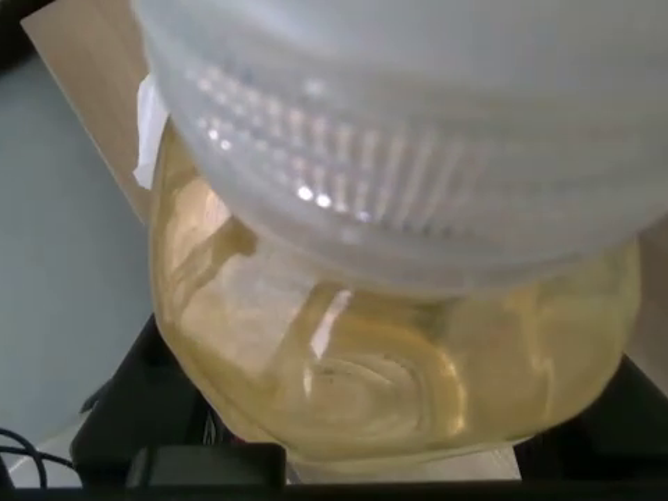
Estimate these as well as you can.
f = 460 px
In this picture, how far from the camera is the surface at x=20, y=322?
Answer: Approximately 119.7cm.
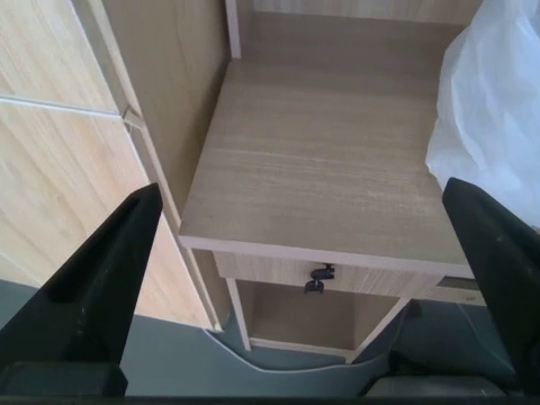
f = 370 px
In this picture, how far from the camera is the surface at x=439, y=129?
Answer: Approximately 45.8cm.
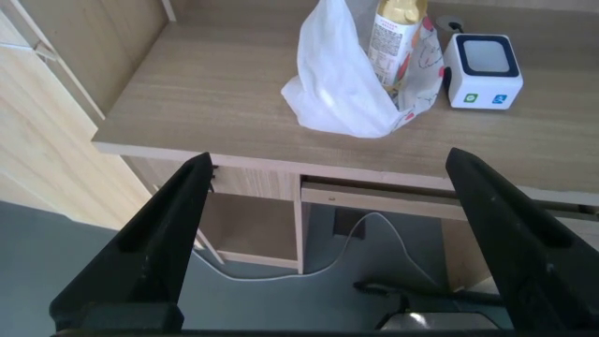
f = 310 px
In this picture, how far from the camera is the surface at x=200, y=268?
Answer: Approximately 106.0cm.
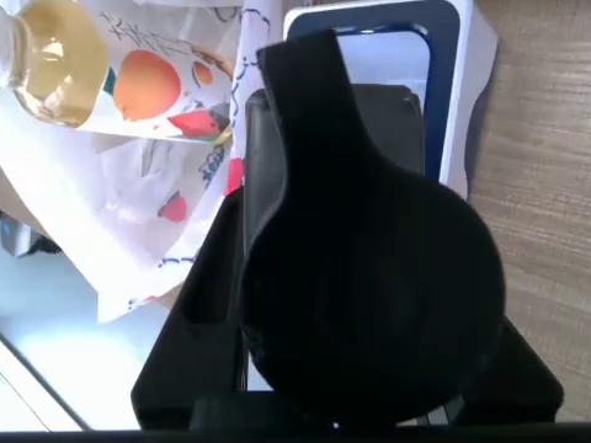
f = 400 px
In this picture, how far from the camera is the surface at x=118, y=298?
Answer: Approximately 29.2cm.
